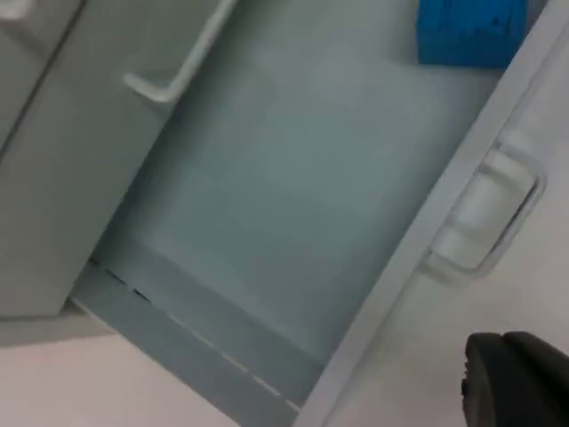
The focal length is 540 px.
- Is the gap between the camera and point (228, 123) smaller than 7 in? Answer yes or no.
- No
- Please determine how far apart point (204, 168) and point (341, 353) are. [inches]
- 6.3 in
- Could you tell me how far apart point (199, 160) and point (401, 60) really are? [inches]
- 5.6 in
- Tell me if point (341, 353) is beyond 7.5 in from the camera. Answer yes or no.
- Yes
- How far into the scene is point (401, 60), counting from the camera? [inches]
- 13.2 in
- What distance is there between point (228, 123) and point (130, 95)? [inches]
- 4.3 in
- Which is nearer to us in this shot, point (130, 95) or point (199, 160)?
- Point (130, 95)
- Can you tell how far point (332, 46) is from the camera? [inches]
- 13.9 in
